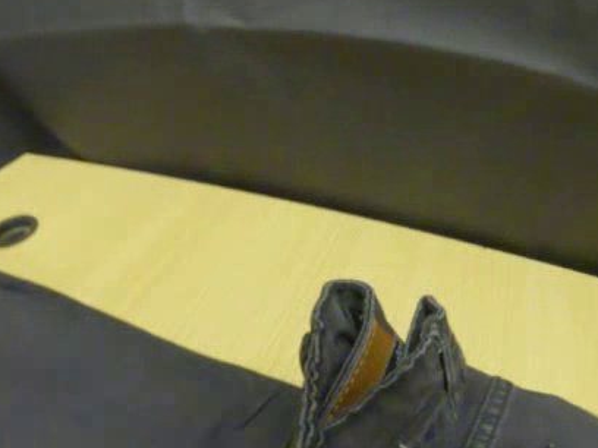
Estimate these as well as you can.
Compute the depth of the light wood table at x=233, y=262 in camera coordinates. It may not be in the frame, in which case answer "skip". -> 34.4 centimeters.
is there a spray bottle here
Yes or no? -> No.
Please tell me the depth of the dark grey jeans at x=57, y=435 as seen from the camera. It may not be in the frame, in which case answer "skip". -> 19.8 centimeters.
Looking at this photo, what's the depth of the spot at pixel x=148, y=123? -> 42.5 centimeters.
is the spot at pixel x=182, y=205 behind the spot at pixel x=224, y=444 depth-wise
Yes or no? -> Yes.
